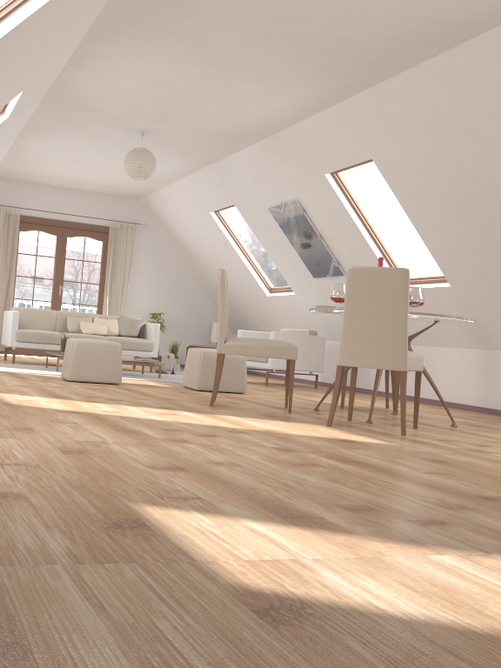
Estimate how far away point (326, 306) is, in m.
5.69
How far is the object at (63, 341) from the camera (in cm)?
863.6
